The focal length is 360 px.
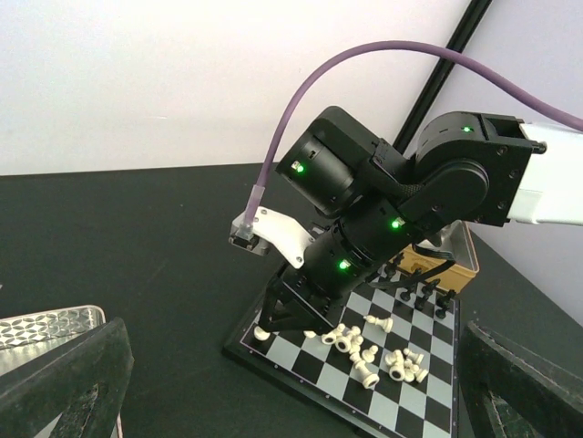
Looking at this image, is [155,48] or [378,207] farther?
[155,48]

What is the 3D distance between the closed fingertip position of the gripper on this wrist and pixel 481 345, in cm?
4.5

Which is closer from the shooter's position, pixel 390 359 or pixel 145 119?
pixel 390 359

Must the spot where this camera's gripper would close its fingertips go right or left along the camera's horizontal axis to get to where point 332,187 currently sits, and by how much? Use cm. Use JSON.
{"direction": "right", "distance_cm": 2.8}

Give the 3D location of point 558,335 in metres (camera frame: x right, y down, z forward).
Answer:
(0.460, 0.198, 0.612)

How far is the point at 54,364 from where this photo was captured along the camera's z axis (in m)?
0.068

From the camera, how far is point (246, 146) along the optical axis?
708 mm

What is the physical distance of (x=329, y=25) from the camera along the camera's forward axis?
2.040 feet

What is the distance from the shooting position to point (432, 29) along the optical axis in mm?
755

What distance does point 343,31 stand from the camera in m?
0.646

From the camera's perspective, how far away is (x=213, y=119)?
0.631m

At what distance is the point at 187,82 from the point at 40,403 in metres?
0.569

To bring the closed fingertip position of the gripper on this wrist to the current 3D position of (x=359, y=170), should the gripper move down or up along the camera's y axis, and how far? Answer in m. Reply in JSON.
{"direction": "up", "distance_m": 0.070}

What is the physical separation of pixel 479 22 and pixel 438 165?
74.6 centimetres

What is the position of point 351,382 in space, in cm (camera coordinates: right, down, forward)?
(6.5, 18.2, 40.1)

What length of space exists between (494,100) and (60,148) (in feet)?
2.755

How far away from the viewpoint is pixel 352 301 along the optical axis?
1.626 ft

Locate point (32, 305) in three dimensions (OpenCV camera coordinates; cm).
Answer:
(-27.6, 8.9, 37.3)

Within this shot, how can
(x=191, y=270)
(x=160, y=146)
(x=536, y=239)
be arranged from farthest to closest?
1. (x=536, y=239)
2. (x=160, y=146)
3. (x=191, y=270)

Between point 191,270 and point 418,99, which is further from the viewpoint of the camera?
point 418,99

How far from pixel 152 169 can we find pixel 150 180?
0.106ft

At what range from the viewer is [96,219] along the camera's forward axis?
1.600 feet

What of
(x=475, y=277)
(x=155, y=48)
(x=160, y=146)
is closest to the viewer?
(x=155, y=48)

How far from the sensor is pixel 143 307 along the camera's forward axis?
410 mm

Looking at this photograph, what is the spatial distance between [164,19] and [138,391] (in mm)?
462

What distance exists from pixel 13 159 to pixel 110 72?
18.8 cm

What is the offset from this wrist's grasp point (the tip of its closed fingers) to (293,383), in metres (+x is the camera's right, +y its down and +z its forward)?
(0.000, 0.141, 0.285)
